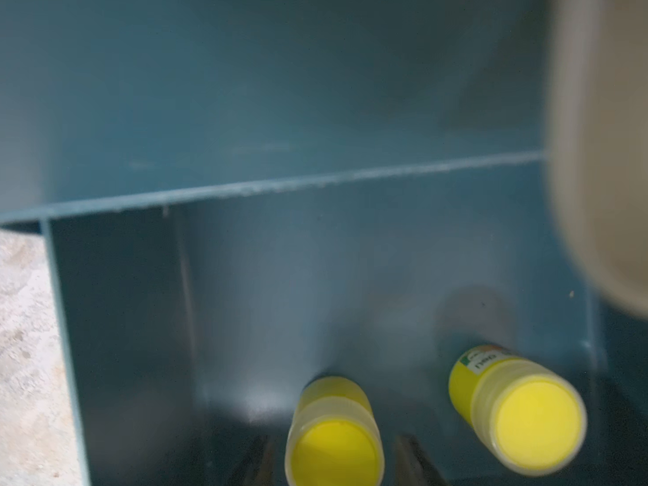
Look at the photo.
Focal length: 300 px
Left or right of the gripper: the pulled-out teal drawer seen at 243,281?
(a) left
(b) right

(a) left

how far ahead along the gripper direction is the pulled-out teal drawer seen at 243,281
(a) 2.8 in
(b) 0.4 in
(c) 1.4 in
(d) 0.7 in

(a) 2.8 in

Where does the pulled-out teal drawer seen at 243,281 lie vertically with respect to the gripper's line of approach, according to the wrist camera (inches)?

0.7 in up.

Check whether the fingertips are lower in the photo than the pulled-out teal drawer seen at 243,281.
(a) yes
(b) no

(a) yes

